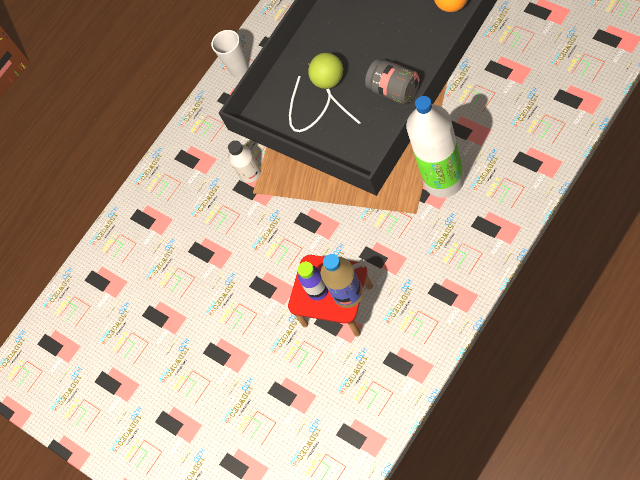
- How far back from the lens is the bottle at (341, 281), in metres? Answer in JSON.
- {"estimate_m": 2.14}
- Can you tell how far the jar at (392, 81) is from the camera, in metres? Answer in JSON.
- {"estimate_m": 2.47}
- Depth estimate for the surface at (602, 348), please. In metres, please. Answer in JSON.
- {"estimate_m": 2.83}
